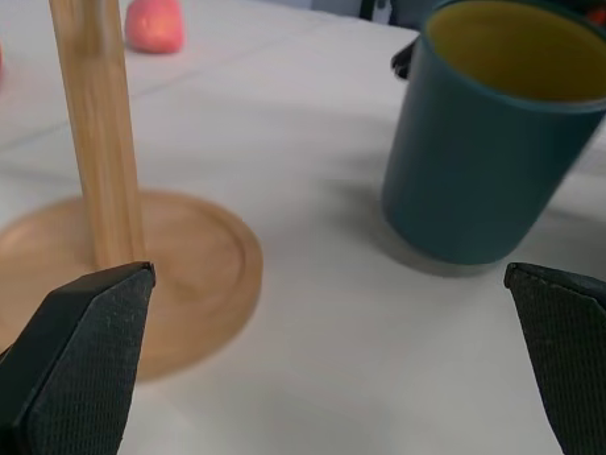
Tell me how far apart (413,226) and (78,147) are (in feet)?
0.530

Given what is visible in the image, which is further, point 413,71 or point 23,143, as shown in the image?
point 23,143

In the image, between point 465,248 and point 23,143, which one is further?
point 23,143

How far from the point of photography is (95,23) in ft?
0.552

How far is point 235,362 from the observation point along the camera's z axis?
0.679 ft

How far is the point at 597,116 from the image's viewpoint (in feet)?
0.696

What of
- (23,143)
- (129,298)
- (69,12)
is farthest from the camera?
(23,143)

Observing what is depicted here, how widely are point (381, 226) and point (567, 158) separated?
0.104 meters

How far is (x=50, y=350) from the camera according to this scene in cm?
6.4

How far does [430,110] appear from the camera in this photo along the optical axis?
23.1 cm

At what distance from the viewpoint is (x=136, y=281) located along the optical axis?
94mm

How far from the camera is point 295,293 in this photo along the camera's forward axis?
0.246 m

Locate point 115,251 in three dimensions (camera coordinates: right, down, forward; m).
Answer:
(-0.079, 0.010, 0.218)

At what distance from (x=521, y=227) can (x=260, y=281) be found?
127 millimetres

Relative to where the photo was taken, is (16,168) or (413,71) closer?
(413,71)

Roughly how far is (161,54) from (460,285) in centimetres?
40.9

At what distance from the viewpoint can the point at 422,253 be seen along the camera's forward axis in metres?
0.279

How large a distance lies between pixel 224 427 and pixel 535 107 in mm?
168

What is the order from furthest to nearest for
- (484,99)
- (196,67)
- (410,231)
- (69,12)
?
1. (196,67)
2. (410,231)
3. (484,99)
4. (69,12)

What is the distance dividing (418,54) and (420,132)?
0.113 feet

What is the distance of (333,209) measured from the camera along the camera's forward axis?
31.0 cm

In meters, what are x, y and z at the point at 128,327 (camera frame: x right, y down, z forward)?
(-0.030, 0.017, 0.088)

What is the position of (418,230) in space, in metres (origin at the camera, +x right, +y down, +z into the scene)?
(0.058, 0.001, 0.265)
